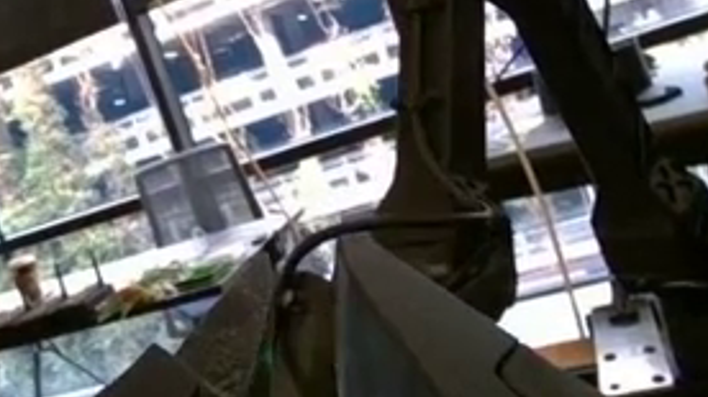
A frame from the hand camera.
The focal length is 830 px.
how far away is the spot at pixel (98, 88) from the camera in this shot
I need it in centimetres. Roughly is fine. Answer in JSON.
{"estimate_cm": 332}
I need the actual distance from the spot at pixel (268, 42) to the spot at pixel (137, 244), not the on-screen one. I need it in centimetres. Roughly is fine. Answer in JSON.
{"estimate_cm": 102}
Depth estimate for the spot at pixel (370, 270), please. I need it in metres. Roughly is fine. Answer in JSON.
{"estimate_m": 0.10}
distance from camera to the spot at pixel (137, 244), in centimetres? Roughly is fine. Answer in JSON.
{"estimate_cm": 344}
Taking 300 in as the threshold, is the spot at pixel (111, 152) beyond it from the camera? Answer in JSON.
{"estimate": false}
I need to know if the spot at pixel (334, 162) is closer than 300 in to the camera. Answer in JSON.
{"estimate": true}
